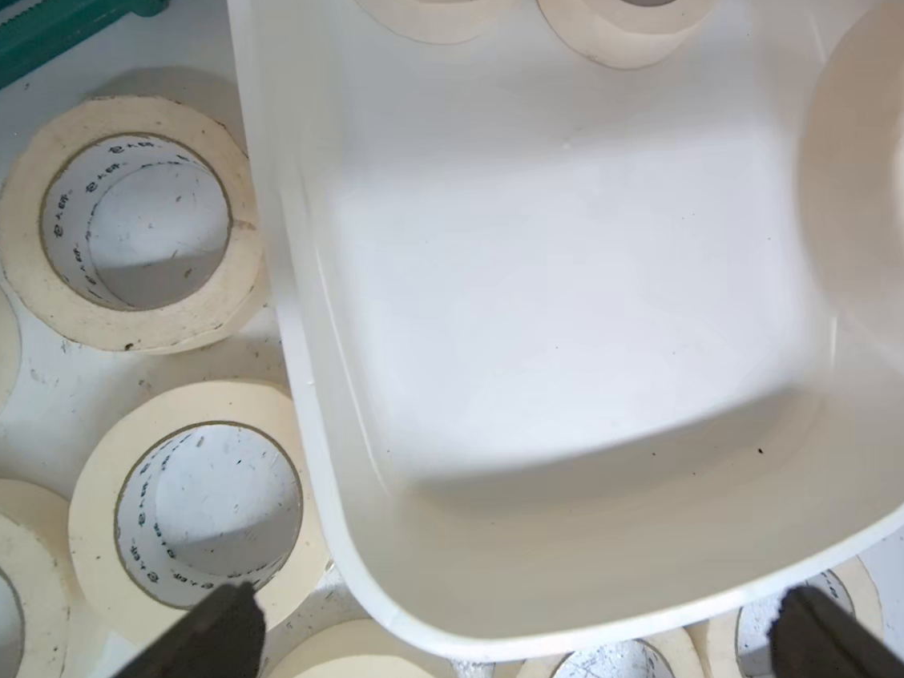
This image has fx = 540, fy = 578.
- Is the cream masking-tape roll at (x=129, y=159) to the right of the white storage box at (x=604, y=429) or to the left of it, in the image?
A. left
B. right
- A.
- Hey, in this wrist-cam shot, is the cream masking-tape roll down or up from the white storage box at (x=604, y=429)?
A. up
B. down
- A.
